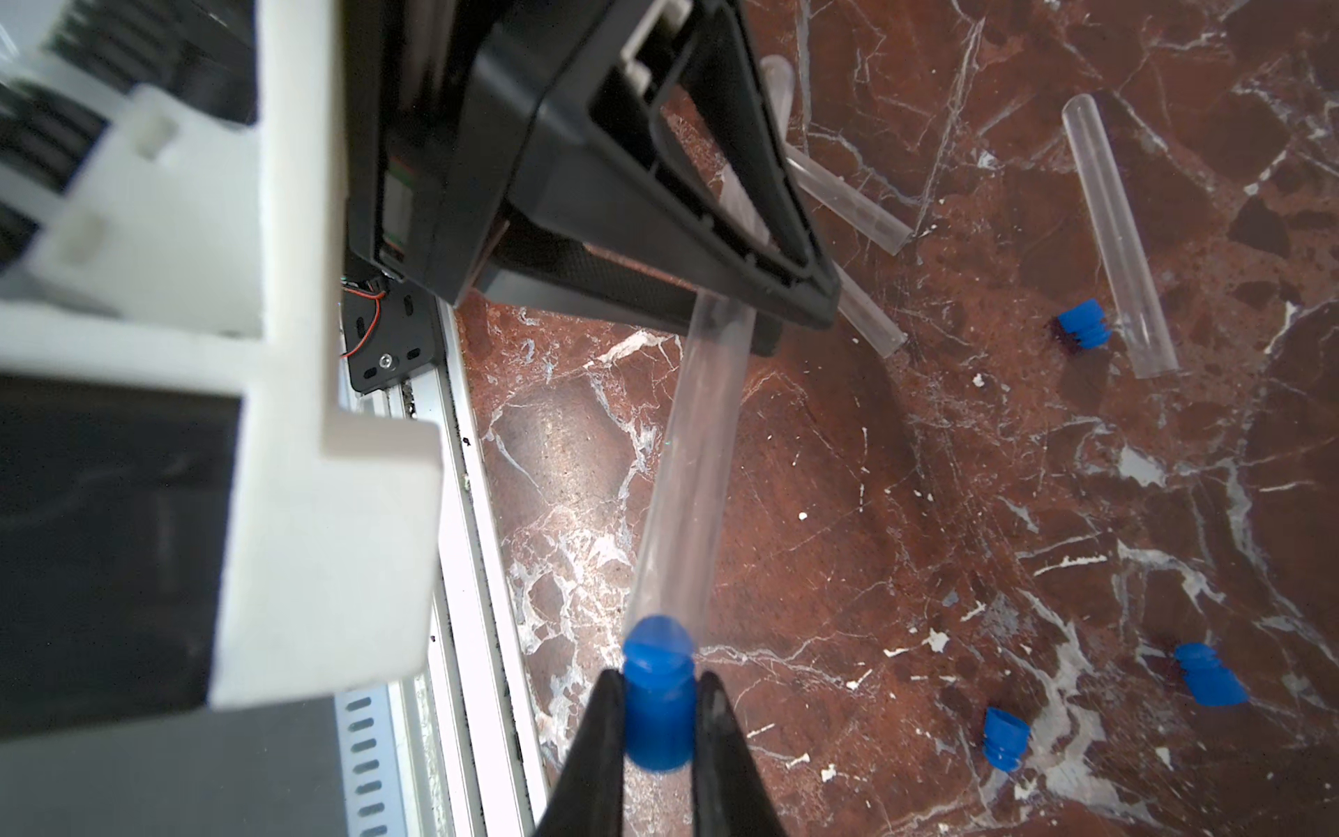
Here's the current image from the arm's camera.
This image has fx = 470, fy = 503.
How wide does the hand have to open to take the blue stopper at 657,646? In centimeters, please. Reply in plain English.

Width-wise, the blue stopper at 657,646 comes in at 1.3 cm.

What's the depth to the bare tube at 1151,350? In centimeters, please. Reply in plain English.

Along the camera's viewing axis, the bare tube at 1151,350 is 22.7 cm out.

